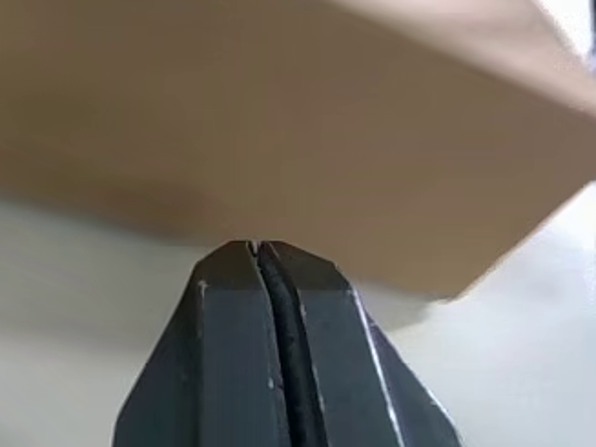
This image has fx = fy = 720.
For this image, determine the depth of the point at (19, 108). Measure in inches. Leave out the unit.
4.2

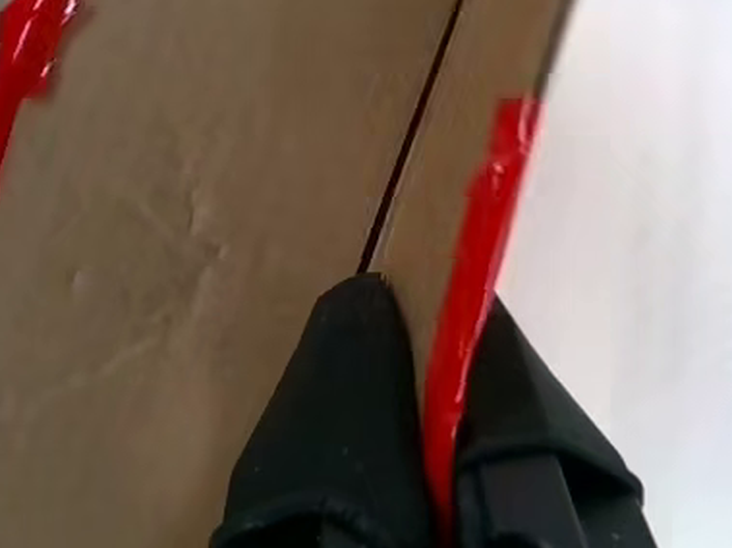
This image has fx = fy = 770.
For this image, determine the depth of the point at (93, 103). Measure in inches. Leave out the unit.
3.9

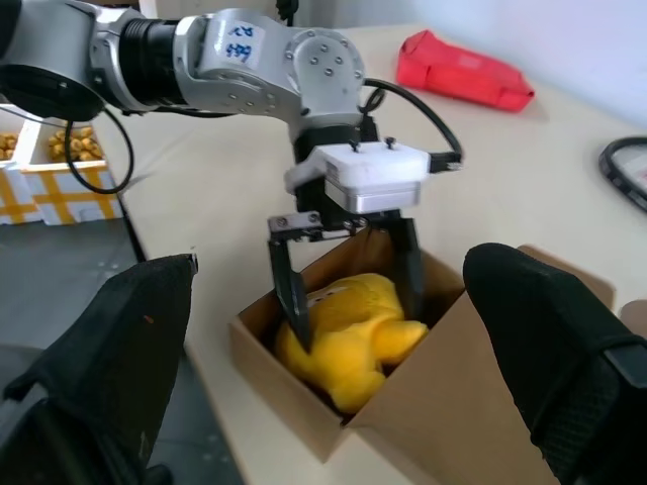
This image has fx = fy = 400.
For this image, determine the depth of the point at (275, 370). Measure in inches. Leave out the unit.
8.8

